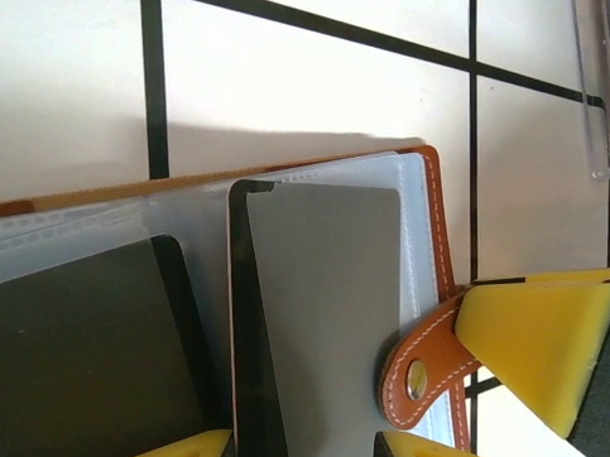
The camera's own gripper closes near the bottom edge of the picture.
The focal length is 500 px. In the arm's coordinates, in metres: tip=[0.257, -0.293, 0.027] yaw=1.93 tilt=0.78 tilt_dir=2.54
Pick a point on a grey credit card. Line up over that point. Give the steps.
Grey credit card: at (322, 307)
Spot straight below the gripper: (282, 441)
Gap right in the picture ≈ 0.012 m
Gap up in the picture ≈ 0.026 m
Picture right, in the arm's axes = (cos(yaw), sin(yaw)) = (cos(1.93), sin(1.93)) = (-0.352, 0.936)
Picture up, in the arm's axes = (-sin(yaw), cos(yaw)) = (-0.936, -0.352)
Move = gap right × picture right + gap up × picture up = 0.012 × (-0.352, 0.936) + 0.026 × (-0.936, -0.352) = (-0.029, 0.002) m
New position = tip + move = (0.257, -0.293) + (-0.029, 0.002) = (0.228, -0.291) m
Distance to move = √((-0.029)² + 0.002²) = 0.029 m
Lined up before moving (within 0.02 m)? 0.029 ≥ 0.02, so no
